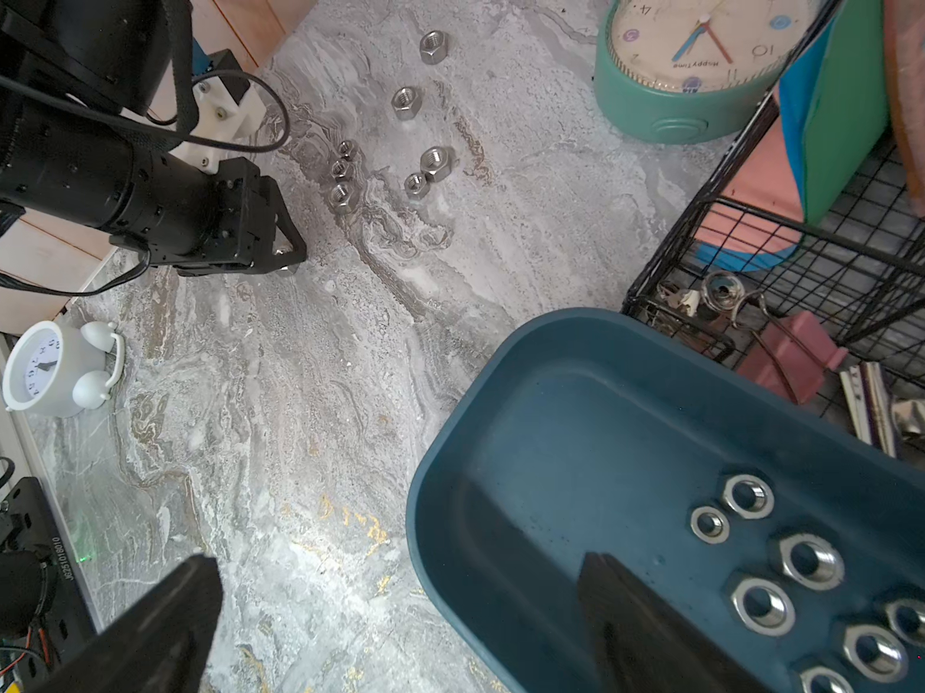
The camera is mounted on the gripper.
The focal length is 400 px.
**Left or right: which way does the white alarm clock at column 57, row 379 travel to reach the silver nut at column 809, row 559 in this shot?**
Right

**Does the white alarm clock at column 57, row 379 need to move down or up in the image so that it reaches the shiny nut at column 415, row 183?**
Up

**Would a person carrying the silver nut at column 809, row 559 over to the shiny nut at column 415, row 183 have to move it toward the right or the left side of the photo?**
Left

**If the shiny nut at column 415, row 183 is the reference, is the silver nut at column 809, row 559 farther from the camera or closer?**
Closer

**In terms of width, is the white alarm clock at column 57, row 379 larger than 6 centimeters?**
Yes

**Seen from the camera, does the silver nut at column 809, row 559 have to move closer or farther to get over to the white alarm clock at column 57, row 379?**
Farther

